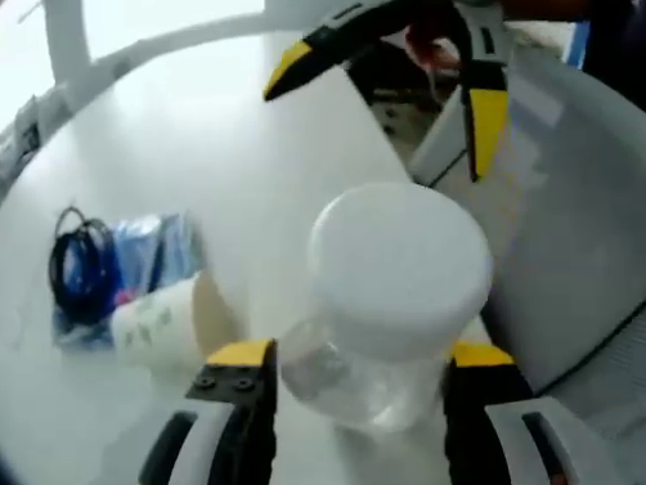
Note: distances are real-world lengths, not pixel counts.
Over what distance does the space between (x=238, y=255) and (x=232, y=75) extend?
68.1cm

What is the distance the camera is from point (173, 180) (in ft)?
1.11

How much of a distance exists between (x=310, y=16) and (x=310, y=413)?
2365 millimetres

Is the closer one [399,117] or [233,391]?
[233,391]

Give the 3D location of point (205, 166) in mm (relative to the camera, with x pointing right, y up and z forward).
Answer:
(-171, 105, 356)

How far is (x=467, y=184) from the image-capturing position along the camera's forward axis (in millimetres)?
250

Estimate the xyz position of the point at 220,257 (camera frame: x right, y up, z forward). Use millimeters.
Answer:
(-100, -16, 255)

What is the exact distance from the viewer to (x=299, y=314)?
0.22 meters

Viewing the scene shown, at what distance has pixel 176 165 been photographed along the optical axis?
365mm

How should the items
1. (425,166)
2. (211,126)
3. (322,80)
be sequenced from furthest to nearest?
(322,80) → (211,126) → (425,166)

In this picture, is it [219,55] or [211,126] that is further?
[219,55]

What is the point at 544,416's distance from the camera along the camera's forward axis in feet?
0.14

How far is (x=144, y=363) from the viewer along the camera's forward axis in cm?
15.1

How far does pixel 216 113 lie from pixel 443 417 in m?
0.59

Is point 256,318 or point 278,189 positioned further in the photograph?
point 278,189

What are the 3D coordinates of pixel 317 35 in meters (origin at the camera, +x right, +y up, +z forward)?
(-0.009, 0.146, 0.153)

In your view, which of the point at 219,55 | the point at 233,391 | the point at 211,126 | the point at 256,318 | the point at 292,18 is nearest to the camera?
the point at 233,391

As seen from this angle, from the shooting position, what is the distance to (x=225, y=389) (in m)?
0.07

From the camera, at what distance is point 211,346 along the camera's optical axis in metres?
0.16

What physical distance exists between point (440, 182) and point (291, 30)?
2.16 meters

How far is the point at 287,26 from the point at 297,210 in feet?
7.08

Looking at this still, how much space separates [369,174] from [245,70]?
65.3 centimetres

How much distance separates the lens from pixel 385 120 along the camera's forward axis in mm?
1601
